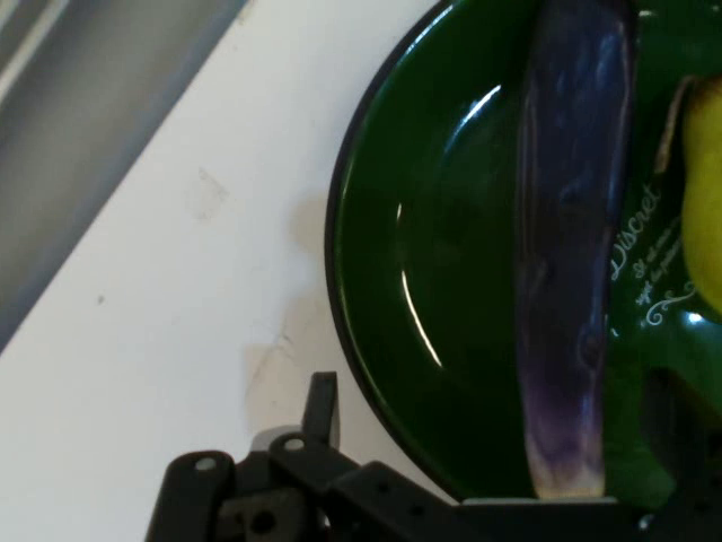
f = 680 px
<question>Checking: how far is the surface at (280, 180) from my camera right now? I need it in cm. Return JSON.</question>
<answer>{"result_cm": 30.0}</answer>
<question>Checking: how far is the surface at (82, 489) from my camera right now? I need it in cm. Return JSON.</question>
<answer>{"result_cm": 32.0}</answer>
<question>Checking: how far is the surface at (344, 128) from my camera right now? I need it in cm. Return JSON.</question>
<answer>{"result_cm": 29.3}</answer>
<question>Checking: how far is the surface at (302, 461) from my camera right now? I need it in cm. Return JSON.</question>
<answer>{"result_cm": 12.2}</answer>
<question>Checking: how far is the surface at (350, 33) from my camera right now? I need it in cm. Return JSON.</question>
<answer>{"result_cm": 29.4}</answer>
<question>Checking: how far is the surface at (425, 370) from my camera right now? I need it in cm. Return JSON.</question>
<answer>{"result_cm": 26.4}</answer>
